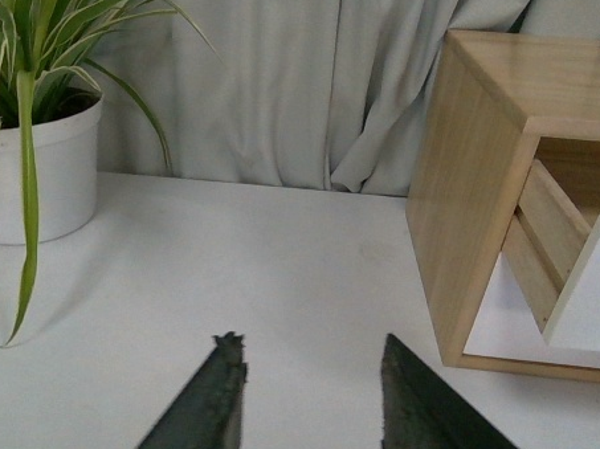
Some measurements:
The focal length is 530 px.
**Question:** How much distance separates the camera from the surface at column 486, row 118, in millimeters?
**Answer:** It's 389 millimeters away.

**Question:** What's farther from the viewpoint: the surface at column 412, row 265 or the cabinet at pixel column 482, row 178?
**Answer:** That's the surface at column 412, row 265.

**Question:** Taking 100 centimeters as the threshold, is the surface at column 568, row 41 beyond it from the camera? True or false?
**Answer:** False.

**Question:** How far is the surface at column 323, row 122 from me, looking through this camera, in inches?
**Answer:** It's roughly 24 inches from the lens.

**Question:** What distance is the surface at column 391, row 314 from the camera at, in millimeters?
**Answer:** About 478 millimeters from the camera.

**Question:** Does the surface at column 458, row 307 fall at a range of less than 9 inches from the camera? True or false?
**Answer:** False.

